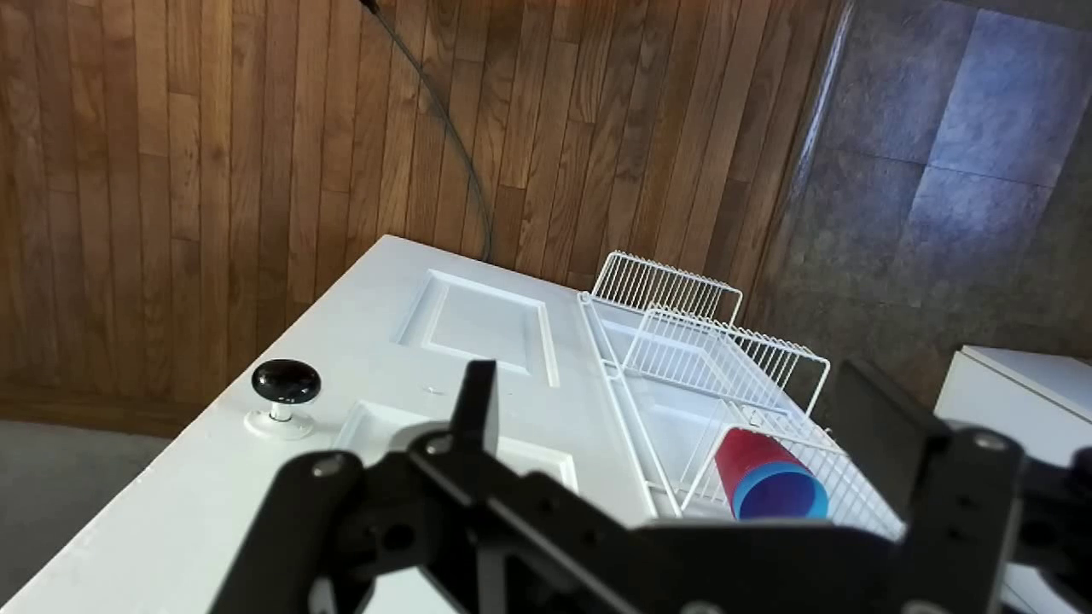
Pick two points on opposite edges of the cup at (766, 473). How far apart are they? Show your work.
True size ≈ 8.0 cm
Edge pixels: (719, 475), (811, 472)
Apparent size = √((811 − 719)² + (475 − 472)²) = 92 px
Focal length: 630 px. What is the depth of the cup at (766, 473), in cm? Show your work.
Depth = focal length × true size ÷ apparent size = 630 × 8.0 ÷ 92 = 54.8 cm
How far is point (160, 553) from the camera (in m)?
0.384
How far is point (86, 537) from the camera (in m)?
0.380
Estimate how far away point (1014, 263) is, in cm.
133.8
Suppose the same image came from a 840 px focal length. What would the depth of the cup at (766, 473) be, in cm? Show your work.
Depth = focal length × true size ÷ apparent size = 840 × 8.0 ÷ 92 = 73.0 cm
